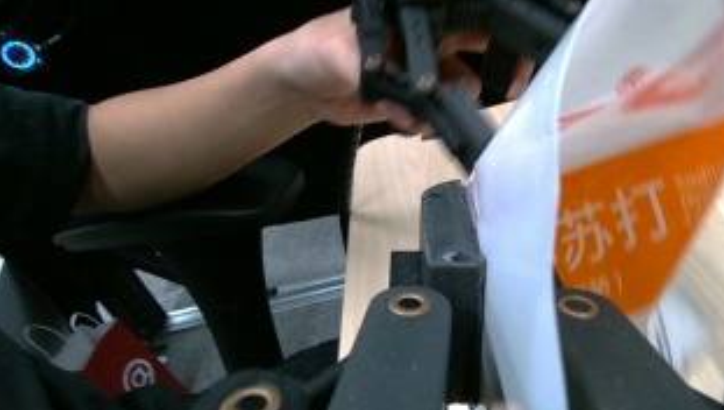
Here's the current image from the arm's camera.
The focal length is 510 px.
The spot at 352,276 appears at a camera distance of 37.6 cm.
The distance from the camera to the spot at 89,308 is 116.0 cm.
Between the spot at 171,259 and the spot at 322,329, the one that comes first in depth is the spot at 171,259.
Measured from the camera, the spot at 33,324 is 97.9 cm away.
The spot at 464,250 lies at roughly 8.2 cm from the camera.
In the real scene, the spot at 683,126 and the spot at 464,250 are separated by 5.9 cm, point to point.
